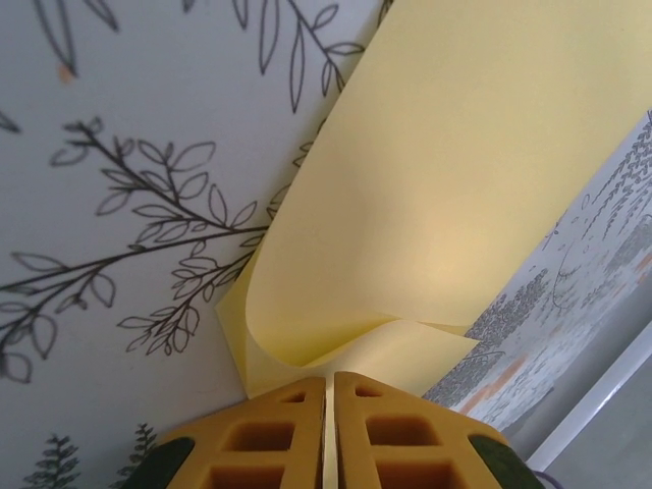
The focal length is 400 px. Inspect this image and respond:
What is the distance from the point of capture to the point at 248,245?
2.20 inches

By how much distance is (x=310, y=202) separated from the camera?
0.058 metres

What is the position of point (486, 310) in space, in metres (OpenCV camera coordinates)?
(0.060, 0.024, 0.146)

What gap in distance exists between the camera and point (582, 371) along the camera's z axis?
0.654m

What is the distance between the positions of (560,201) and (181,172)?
12.0cm

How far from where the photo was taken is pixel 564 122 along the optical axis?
0.094 meters

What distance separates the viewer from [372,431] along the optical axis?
0.072 metres

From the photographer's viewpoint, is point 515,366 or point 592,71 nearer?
point 592,71

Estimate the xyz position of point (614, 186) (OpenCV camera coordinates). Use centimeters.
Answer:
(12.0, -2.4, 16.2)

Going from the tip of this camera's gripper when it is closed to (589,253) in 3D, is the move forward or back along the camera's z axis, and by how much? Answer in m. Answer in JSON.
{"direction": "forward", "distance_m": 0.111}

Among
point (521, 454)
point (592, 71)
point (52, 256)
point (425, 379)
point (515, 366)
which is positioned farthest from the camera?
point (521, 454)

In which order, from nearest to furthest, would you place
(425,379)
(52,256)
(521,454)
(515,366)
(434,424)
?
(52,256) → (434,424) → (425,379) → (515,366) → (521,454)

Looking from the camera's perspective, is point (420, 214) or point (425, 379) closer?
point (420, 214)

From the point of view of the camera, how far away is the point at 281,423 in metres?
0.071

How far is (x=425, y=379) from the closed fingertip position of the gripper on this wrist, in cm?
5.9

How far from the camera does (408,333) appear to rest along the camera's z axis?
0.107 meters

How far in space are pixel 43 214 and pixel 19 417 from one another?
28 mm

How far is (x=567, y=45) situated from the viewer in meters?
0.076

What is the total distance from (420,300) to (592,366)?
70.9cm

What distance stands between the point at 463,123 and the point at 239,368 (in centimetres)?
5.8

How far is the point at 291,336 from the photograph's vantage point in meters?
0.075

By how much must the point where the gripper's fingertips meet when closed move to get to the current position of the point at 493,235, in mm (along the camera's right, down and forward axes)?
(43, -37, 11)

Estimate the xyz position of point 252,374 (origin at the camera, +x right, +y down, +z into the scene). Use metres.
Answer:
(-0.013, 0.024, 0.073)

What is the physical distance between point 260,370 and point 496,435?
0.041 meters

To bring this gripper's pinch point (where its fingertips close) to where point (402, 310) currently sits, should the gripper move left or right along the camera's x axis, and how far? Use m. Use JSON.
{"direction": "right", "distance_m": 0.018}

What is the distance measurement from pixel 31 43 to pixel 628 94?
0.441 feet

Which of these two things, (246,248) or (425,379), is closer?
(246,248)
